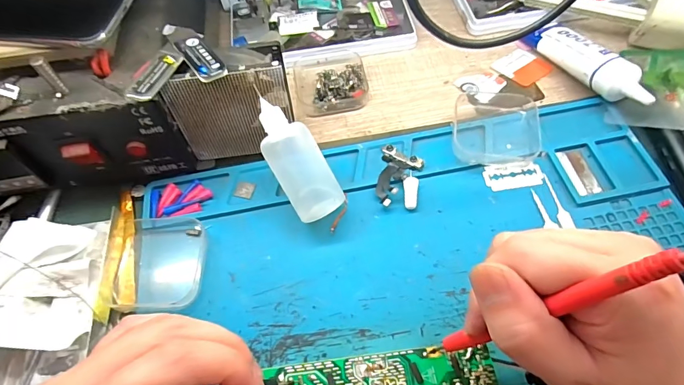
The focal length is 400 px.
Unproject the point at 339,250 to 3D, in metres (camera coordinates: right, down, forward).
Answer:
(-0.002, 0.040, 0.282)

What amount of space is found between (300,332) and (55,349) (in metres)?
0.155

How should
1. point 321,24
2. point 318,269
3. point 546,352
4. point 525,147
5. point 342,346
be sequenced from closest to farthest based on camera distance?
point 546,352 → point 342,346 → point 318,269 → point 525,147 → point 321,24

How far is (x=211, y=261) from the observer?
0.282m

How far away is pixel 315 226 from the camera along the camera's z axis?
28.9 cm

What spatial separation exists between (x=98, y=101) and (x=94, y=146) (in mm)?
40

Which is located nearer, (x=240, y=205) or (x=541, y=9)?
(x=240, y=205)

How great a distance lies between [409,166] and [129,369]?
0.720ft

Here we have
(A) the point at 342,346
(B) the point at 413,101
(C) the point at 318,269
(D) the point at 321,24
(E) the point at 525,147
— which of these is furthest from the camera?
(D) the point at 321,24

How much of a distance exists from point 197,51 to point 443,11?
272 millimetres

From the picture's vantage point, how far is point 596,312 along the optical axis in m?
0.147

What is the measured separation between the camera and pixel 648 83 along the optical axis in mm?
325

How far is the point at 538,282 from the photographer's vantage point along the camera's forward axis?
155 millimetres

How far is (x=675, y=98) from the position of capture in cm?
30.9

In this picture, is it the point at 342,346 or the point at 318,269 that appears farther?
the point at 318,269

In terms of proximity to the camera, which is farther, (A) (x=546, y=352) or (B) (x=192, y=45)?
(B) (x=192, y=45)

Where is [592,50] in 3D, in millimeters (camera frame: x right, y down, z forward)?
(205, -116, 330)

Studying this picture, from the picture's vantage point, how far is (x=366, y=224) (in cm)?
28.9

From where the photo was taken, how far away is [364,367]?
22.0 centimetres

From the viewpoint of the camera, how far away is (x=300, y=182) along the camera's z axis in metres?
0.272

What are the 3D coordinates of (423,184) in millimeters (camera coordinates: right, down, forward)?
(61, -6, 302)

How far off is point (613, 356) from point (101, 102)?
29.2cm

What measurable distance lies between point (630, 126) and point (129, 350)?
14.40 inches
